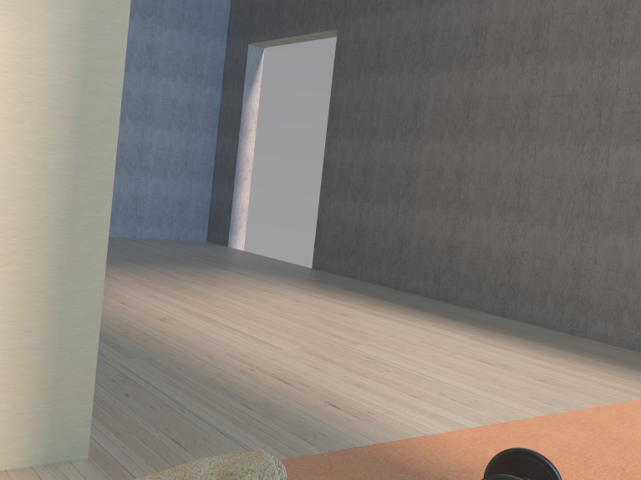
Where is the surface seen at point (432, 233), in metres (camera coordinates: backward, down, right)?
(-5.30, -0.05, 0.80)

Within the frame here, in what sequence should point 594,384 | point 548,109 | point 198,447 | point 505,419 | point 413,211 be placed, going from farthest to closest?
point 413,211, point 548,109, point 594,384, point 505,419, point 198,447

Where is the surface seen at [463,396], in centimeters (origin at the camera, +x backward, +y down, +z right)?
(-274, 58, 52)

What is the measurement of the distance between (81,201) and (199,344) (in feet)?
4.92

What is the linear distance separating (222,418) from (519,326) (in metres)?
2.72

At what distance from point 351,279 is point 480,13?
2.23 meters

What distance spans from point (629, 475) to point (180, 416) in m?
1.28

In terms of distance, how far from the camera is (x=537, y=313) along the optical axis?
4.58 m

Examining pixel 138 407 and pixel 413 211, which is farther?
pixel 413 211

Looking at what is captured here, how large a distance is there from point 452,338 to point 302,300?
1.06m

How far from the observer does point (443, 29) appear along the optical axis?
5292mm

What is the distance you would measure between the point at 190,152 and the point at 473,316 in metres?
4.01

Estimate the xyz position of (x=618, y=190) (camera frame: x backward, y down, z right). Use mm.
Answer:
(-4183, -278, 1679)

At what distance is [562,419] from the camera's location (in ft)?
8.45

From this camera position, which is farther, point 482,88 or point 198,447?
point 482,88

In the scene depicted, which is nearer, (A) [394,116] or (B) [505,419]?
(B) [505,419]

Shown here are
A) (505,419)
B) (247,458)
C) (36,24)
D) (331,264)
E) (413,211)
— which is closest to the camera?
(247,458)

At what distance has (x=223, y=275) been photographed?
211 inches

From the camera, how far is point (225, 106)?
7.70 meters

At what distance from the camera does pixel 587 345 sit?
162 inches

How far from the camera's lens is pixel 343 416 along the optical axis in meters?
2.34

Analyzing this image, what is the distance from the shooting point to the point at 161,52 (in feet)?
24.0

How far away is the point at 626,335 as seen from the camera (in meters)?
4.12
